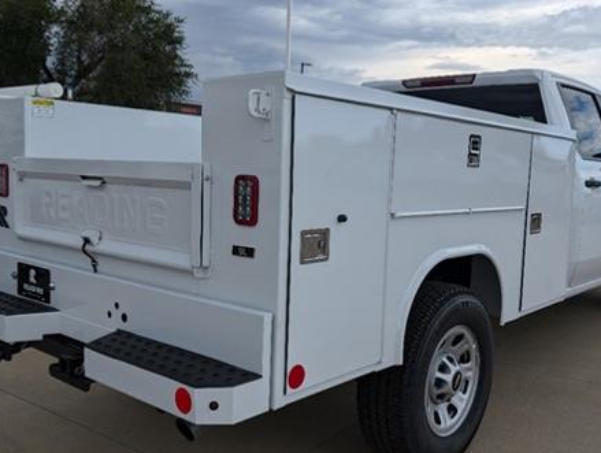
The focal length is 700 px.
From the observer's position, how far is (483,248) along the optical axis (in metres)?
3.66

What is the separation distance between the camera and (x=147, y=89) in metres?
27.4

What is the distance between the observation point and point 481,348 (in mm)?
3673

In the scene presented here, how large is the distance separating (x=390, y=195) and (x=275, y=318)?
2.62 ft

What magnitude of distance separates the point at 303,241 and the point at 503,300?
5.92 ft

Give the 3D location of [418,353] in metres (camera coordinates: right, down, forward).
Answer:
(0.54, 0.58, 3.16)

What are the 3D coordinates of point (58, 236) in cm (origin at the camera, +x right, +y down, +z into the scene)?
(-120, 5, 352)

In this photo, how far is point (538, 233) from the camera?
426 centimetres

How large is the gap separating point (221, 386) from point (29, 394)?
2.64 m

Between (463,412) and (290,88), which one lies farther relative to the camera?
(463,412)

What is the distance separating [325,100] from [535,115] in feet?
8.77

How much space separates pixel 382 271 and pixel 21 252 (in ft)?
6.69

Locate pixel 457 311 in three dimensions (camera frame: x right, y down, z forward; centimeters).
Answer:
(77, 41, 337)

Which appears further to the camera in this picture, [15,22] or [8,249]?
[15,22]

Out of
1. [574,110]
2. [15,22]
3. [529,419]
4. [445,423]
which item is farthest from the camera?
[15,22]

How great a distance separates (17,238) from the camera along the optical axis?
3.83m

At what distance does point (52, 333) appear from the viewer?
134 inches

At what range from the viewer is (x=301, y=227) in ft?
8.39

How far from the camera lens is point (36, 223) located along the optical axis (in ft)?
12.1

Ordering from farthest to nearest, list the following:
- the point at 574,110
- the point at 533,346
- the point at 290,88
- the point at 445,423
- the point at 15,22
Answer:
the point at 15,22
the point at 533,346
the point at 574,110
the point at 445,423
the point at 290,88

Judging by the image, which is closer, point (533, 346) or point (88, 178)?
point (88, 178)

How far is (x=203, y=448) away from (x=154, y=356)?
4.10 feet

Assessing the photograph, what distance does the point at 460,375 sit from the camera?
3595 mm
